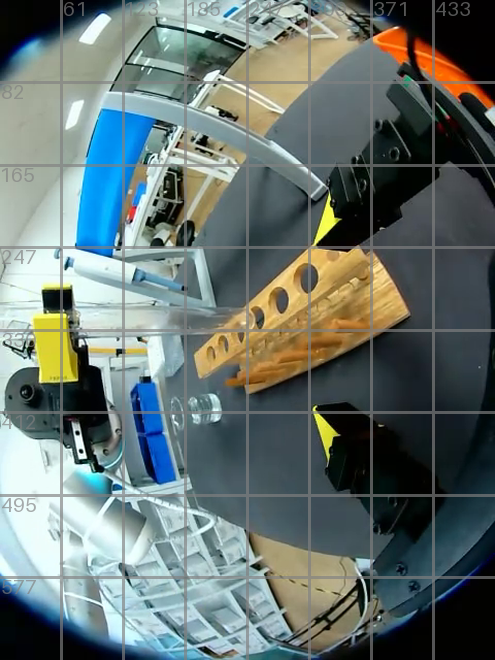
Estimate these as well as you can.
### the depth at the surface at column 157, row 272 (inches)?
The z-distance from the camera to the surface at column 157, row 272 is 107.3 inches.

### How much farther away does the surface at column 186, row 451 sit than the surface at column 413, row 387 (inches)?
The front-to-back separation from the surface at column 413, row 387 back to the surface at column 186, row 451 is 16.3 inches.

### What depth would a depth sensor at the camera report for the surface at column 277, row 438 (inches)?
The estimated depth of the surface at column 277, row 438 from the camera is 10.9 inches.

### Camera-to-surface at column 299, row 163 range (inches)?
The depth of the surface at column 299, row 163 is 9.3 inches.

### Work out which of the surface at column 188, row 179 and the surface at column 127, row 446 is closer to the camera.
The nearer to the camera, of the surface at column 188, row 179 and the surface at column 127, row 446, is the surface at column 127, row 446.

